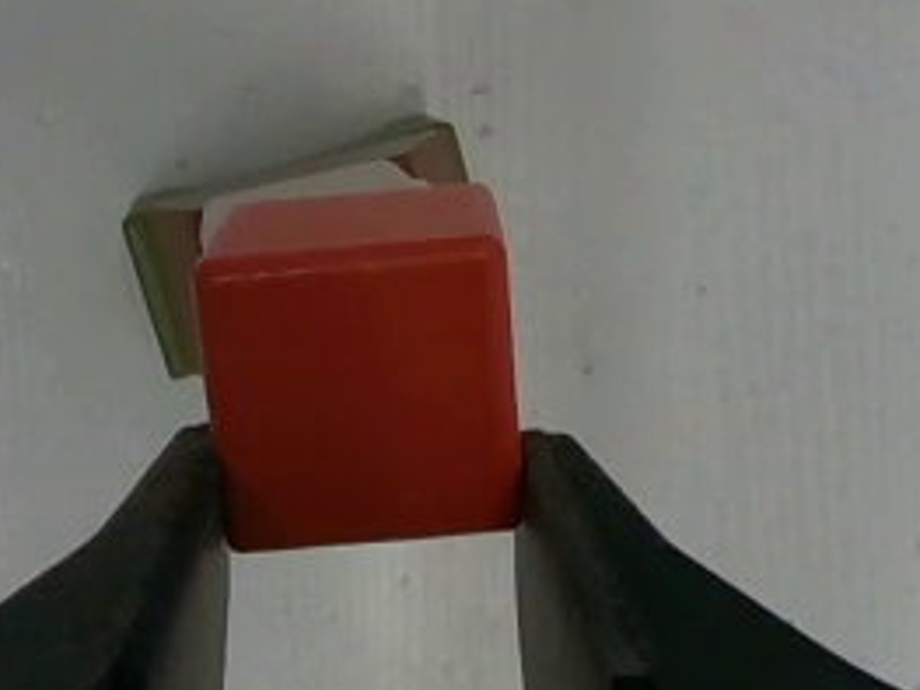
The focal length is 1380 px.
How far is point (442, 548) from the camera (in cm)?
28.0
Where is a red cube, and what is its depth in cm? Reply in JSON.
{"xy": [351, 306], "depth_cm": 13.3}
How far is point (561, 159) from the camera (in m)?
0.271
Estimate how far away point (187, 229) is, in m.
0.225
